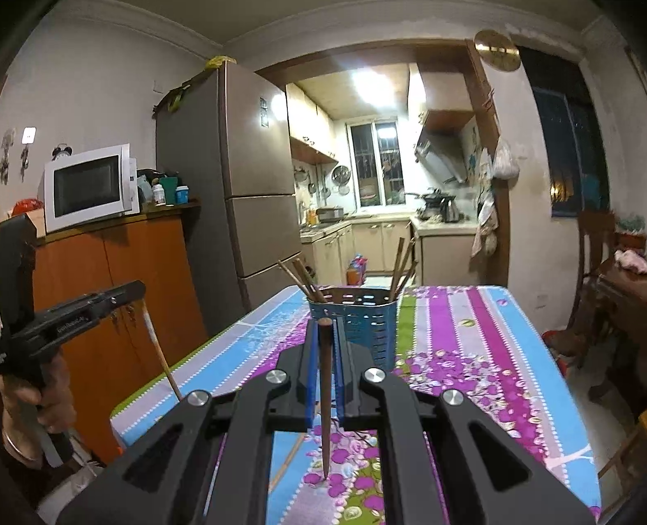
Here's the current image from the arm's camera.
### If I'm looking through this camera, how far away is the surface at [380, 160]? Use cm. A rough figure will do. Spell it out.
three hundred forty-eight centimetres

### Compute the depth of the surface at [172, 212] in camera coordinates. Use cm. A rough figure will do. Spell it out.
ninety-five centimetres

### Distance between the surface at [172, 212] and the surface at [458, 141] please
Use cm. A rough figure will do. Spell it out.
two hundred thirty-eight centimetres

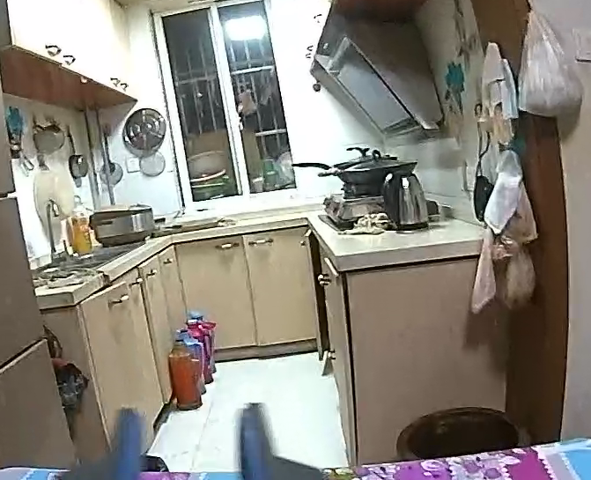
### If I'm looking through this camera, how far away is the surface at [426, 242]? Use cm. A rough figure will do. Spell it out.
one hundred sixty-two centimetres

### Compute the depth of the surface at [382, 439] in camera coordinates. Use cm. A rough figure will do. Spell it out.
one hundred sixty-four centimetres

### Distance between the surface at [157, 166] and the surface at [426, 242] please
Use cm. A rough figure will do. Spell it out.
two hundred twenty-two centimetres

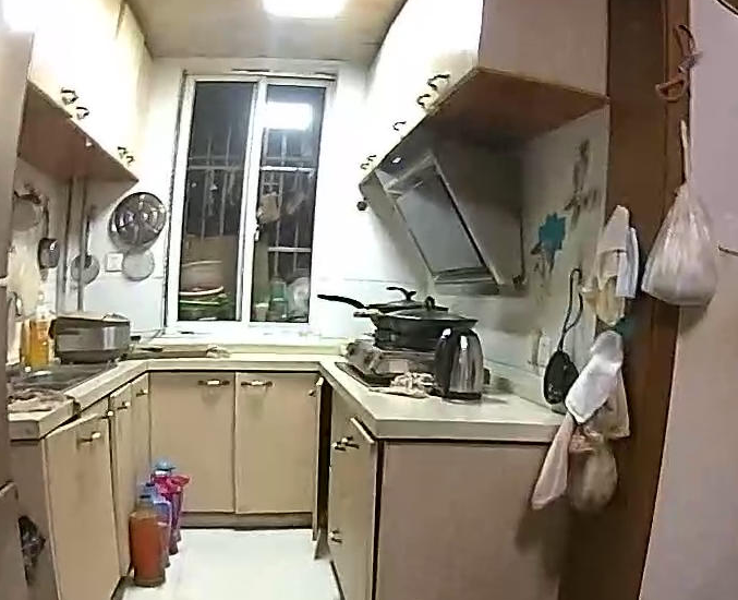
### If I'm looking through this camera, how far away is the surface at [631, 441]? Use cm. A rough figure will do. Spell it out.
one hundred forty-one centimetres

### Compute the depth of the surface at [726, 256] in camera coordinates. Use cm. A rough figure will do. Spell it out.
one hundred thirty-eight centimetres

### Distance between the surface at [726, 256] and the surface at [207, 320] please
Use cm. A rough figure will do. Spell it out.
two hundred sixty-three centimetres

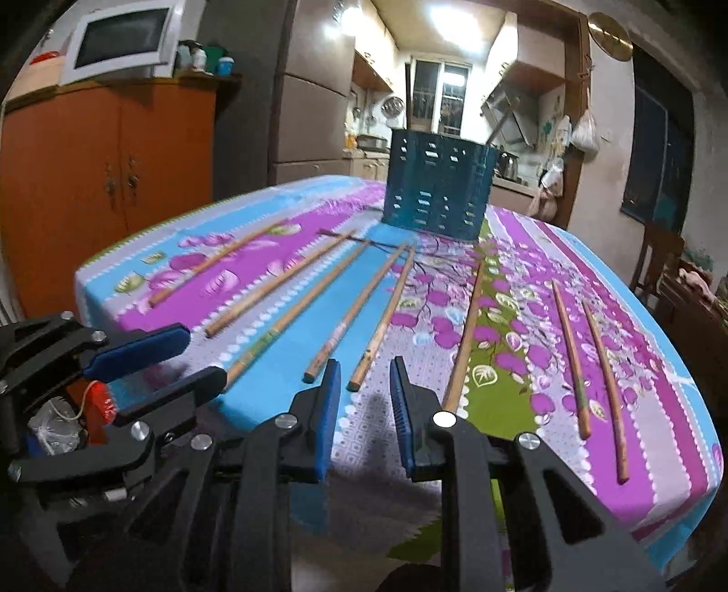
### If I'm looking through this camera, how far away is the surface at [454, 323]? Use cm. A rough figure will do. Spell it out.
twenty centimetres

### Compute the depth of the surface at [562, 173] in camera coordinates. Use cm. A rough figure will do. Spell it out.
one hundred eighteen centimetres

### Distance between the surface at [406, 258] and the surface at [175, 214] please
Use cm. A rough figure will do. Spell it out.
ninety centimetres

